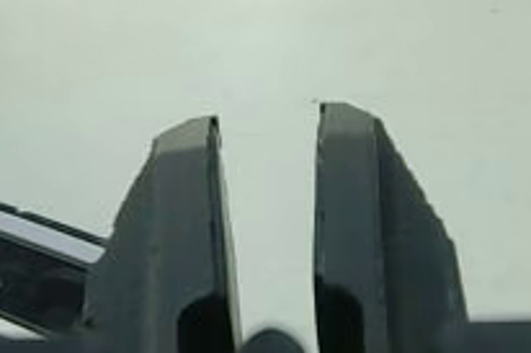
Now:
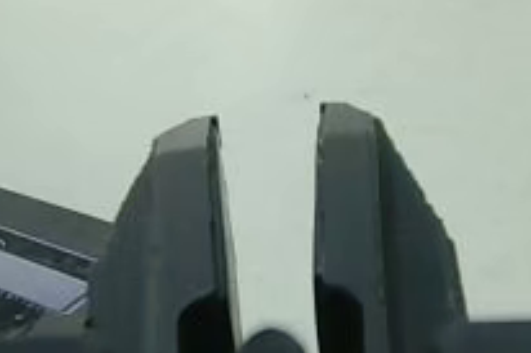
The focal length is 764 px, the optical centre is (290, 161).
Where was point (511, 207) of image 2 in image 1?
[515, 216]
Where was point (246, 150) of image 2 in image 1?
[250, 155]
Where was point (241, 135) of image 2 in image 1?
[244, 138]
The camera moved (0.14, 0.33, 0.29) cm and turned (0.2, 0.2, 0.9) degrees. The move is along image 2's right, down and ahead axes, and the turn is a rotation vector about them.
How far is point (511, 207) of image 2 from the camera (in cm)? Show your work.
Match in image 1: (515, 216)
Lens distortion: small
Corrected for the turn = (515, 216) rotated by (-0.2, -0.2, -0.9) degrees = (513, 215)
Parallax in y = 215 - 207 = 8 px, too small to triangulate
Estimated depth ≈ 28.0 cm
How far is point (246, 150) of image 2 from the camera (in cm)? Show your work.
Match in image 1: (250, 155)
Lens distortion: small
Corrected for the turn = (250, 155) rotated by (-0.2, -0.2, -0.9) degrees = (247, 158)
Parallax in y = 158 - 150 = 8 px, too small to triangulate
Estimated depth ≈ 31.9 cm
